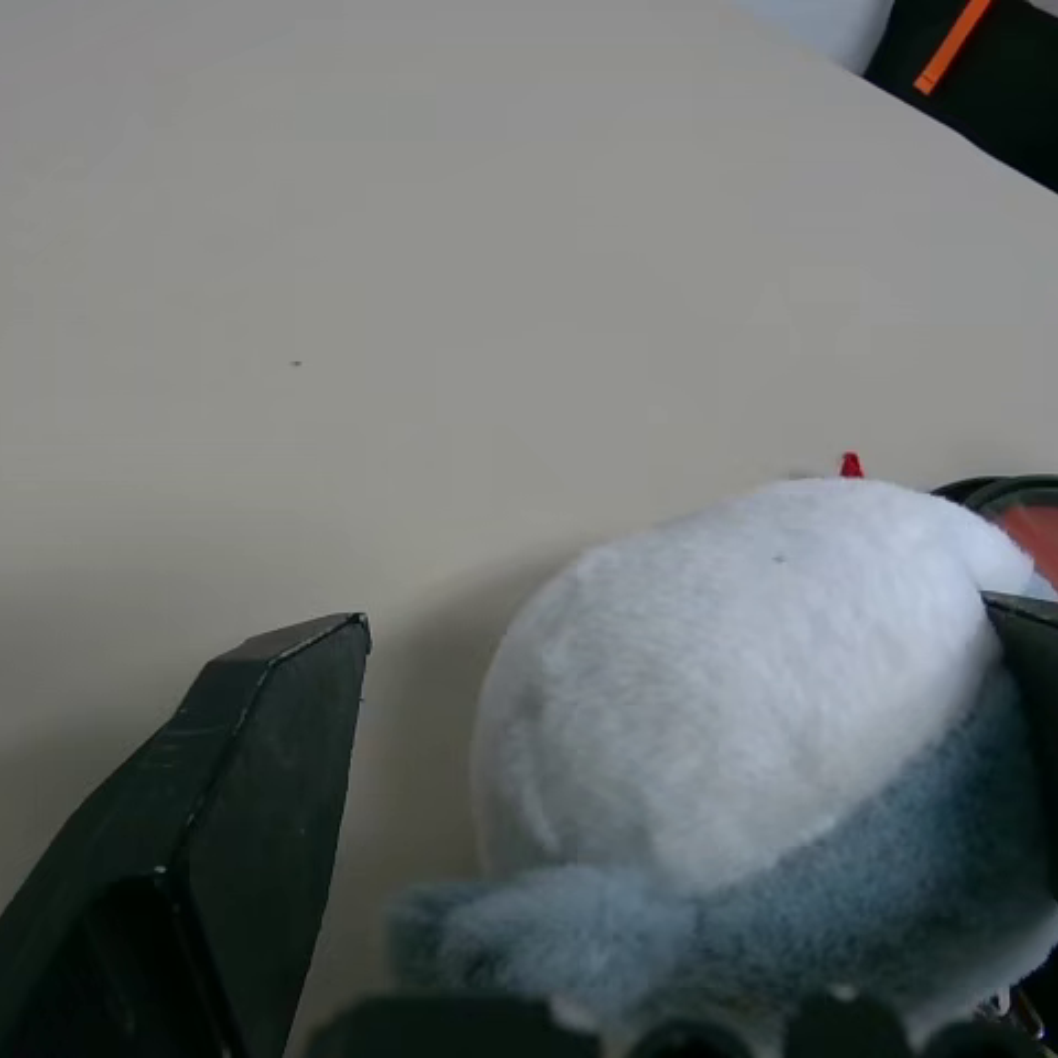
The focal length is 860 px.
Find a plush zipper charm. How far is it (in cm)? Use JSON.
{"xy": [754, 708], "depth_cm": 8.1}
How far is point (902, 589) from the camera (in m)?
0.09
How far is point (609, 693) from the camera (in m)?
0.08
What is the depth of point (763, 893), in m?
0.08
